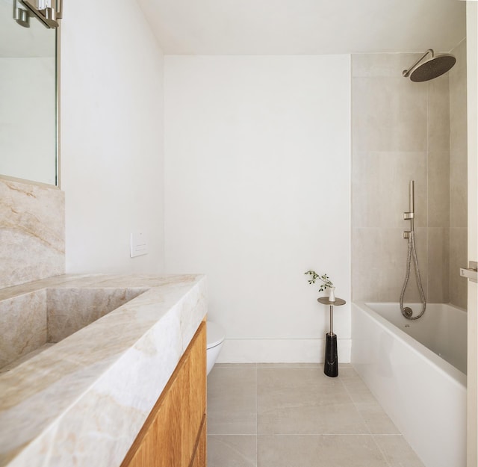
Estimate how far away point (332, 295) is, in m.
1.943
